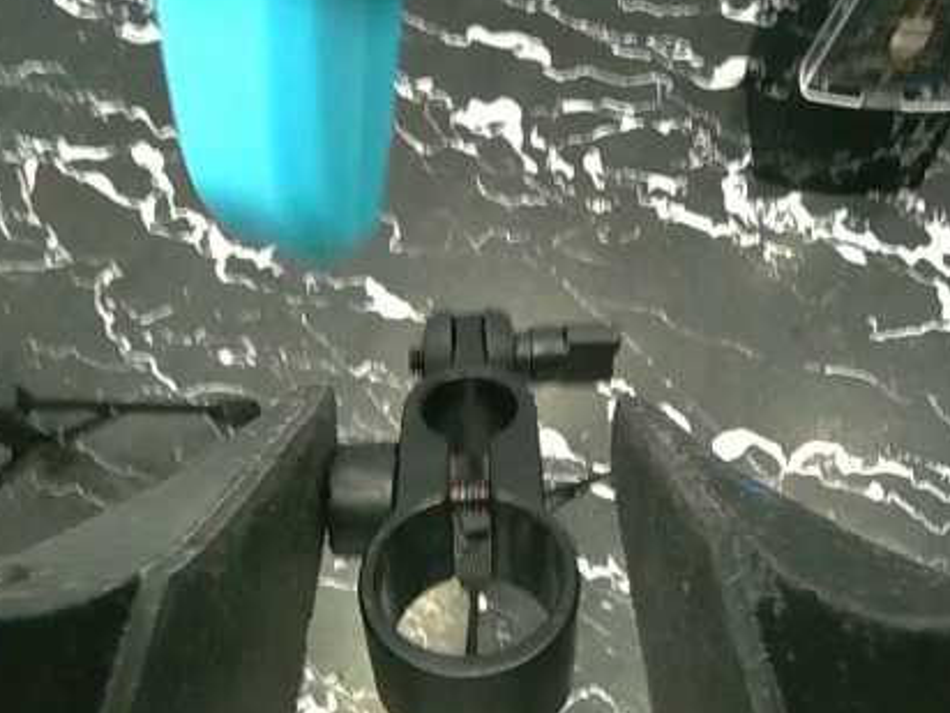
How far is the round joint at (466,704) from the end effector fingertips (cm)? Round it. Leave out the unit. 5
